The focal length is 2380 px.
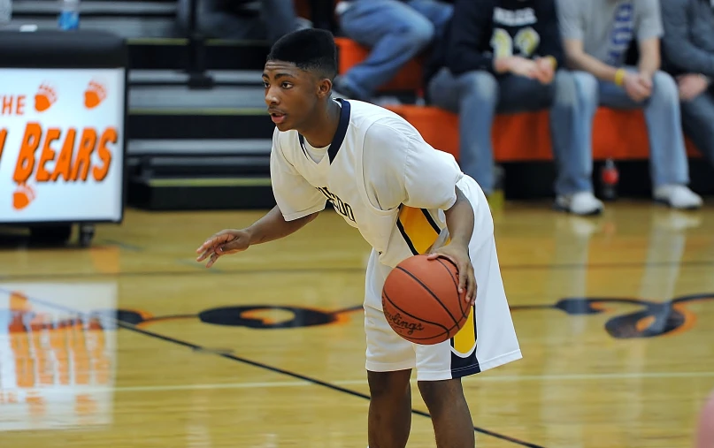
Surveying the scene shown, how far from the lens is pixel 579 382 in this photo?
798 centimetres

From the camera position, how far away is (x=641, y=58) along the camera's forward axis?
17234 mm

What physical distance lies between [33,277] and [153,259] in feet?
3.93

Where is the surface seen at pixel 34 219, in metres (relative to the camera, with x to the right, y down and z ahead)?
(-1.73, -0.02, 12.77)

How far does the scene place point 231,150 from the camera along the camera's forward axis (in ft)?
56.5

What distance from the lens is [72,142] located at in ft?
42.1

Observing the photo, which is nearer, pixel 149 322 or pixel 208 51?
pixel 149 322

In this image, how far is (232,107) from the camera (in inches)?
699

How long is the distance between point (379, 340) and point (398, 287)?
2.10 feet

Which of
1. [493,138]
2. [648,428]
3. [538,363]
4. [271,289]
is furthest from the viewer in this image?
[493,138]

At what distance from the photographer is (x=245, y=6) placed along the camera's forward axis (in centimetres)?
1844

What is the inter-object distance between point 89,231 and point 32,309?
335cm

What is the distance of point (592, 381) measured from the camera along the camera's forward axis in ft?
26.3

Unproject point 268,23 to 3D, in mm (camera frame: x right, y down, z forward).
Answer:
(-642, -1457, 17297)

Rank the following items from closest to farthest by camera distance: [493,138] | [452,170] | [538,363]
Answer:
[452,170], [538,363], [493,138]

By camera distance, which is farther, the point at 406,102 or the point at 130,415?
the point at 406,102

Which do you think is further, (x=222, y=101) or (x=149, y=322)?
(x=222, y=101)

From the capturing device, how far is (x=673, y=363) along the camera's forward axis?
27.7 feet

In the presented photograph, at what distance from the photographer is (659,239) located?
46.8 ft

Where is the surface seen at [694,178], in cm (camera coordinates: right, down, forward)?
(269, -37, 1905)

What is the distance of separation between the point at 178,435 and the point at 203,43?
11.2 meters

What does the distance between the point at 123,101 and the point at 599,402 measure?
19.5 ft

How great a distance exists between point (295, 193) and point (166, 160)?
34.9 ft
